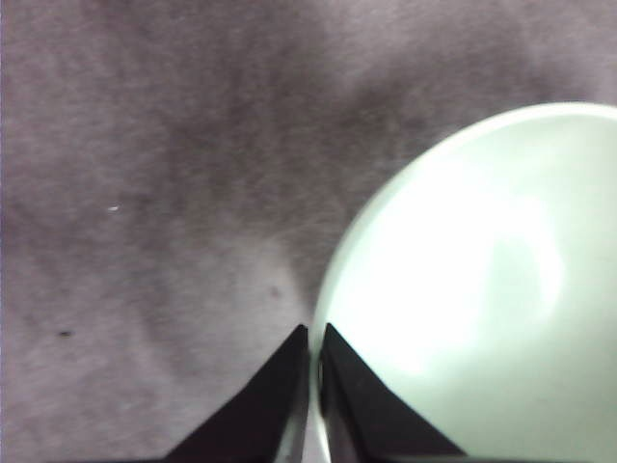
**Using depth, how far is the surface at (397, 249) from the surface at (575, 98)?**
9.6 centimeters.

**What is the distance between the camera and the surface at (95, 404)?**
16.0 centimeters.

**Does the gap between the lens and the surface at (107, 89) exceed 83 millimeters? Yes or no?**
Yes.

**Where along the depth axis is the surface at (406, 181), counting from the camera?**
11.6 centimeters.

